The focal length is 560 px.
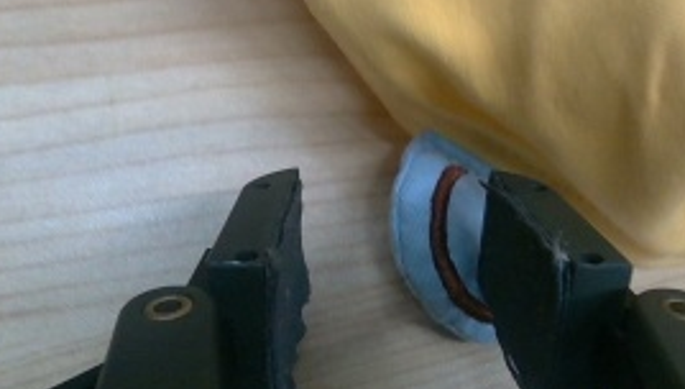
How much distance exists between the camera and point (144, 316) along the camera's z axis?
2.73 inches

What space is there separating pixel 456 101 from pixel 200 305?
7.2cm

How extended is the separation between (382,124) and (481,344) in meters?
0.058

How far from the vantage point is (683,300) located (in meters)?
0.071

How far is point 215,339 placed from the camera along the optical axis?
6.6 centimetres

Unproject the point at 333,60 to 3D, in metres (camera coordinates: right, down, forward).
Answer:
(-0.002, -0.035, 0.146)

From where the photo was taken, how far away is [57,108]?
0.423ft

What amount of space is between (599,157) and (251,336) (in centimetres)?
7.3

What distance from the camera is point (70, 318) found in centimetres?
11.2

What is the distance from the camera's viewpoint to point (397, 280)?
12.6 cm

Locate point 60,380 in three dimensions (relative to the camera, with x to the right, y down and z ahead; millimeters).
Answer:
(-55, 36, 107)

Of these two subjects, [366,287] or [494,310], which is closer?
[494,310]

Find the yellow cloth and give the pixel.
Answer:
(622,47)

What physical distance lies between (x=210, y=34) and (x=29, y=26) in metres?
0.044

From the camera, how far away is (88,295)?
0.114m

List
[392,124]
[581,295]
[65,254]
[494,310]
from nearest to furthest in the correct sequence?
[581,295]
[494,310]
[65,254]
[392,124]

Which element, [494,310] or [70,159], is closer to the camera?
[494,310]

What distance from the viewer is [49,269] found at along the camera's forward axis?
115mm
